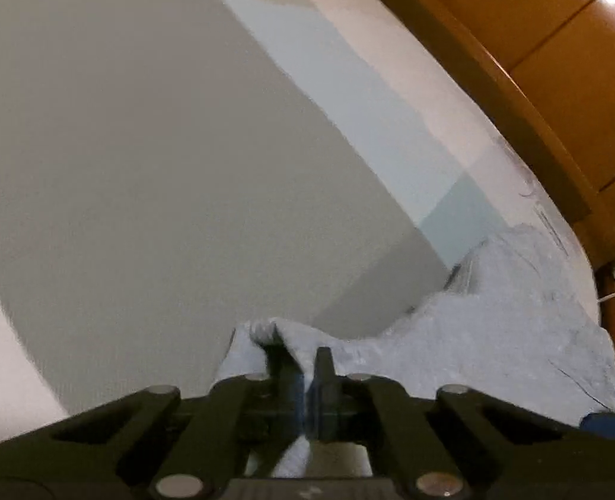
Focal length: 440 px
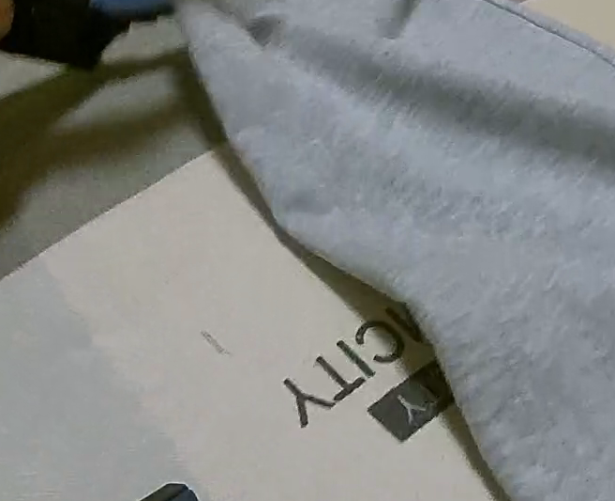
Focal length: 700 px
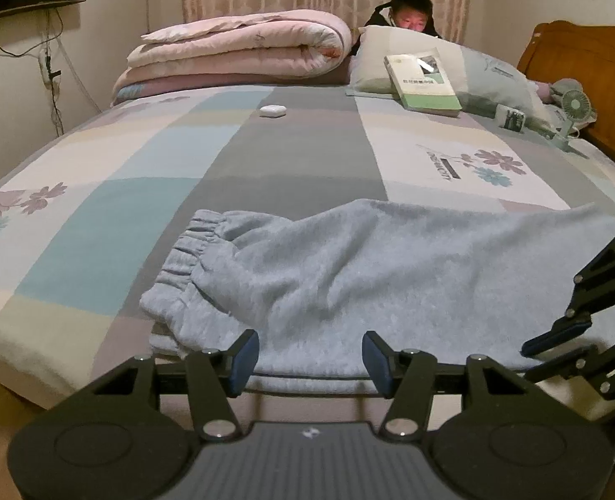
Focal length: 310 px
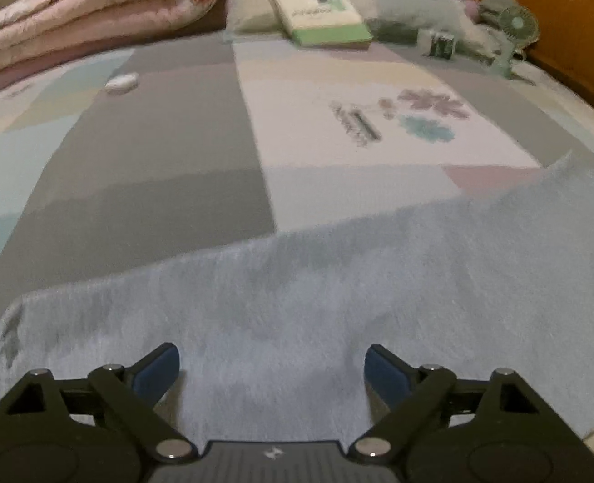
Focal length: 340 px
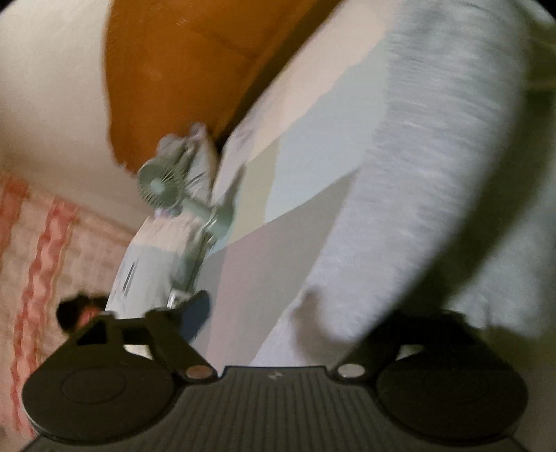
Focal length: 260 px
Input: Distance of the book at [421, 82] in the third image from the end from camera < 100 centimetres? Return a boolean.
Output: True
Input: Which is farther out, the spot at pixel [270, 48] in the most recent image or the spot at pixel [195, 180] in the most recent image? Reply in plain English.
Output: The spot at pixel [195, 180] in the most recent image is farther.
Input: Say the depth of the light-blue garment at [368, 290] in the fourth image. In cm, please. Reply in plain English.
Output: The depth is 18.9 centimetres.
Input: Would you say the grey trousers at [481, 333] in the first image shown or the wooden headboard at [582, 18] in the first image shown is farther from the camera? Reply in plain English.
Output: The wooden headboard lies farther out.
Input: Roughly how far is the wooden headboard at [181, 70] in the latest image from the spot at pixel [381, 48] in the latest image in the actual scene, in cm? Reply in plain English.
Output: Estimated: 68.2 centimetres.
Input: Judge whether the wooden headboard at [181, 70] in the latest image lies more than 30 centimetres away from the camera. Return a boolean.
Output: True
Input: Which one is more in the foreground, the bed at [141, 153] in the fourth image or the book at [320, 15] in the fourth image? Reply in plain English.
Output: That's the bed.
